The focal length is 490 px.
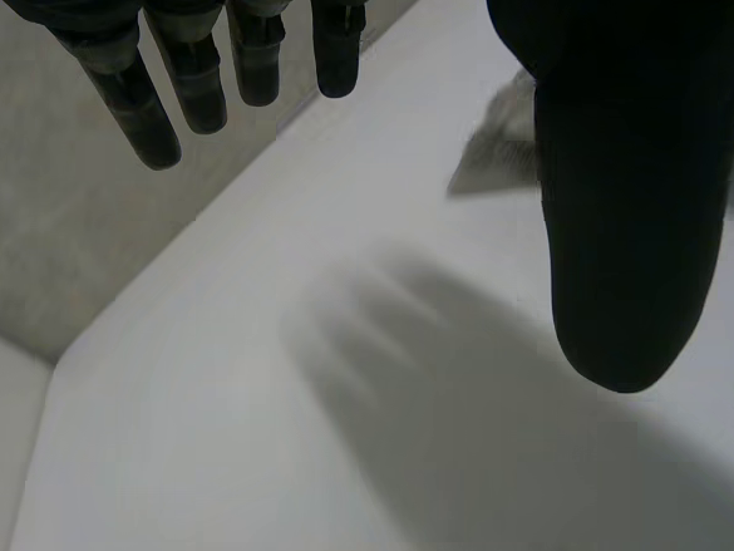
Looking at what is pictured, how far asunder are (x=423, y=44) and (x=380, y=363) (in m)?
0.414

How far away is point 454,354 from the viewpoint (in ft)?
0.689

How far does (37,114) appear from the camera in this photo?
0.539 meters

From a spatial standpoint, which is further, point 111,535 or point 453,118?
point 453,118

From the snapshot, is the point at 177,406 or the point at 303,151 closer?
the point at 177,406

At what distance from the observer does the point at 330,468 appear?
0.212 metres

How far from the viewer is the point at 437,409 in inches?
7.78

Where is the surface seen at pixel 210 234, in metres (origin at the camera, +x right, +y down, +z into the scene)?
(-0.178, -0.047, 0.556)

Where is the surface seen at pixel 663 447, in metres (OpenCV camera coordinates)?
(0.085, 0.049, 0.140)

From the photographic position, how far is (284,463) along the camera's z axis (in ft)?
0.760

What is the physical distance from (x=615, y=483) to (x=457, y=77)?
348mm

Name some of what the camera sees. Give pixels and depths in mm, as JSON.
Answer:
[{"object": "towel", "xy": [507, 136], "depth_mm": 288}]

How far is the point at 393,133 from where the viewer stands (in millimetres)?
414

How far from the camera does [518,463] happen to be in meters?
0.162

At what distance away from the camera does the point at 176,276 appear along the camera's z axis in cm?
53.1

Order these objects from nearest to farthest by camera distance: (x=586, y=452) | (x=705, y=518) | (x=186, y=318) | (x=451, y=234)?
(x=705, y=518), (x=586, y=452), (x=451, y=234), (x=186, y=318)

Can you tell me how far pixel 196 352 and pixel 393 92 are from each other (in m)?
0.306

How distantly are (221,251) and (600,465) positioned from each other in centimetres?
41.5
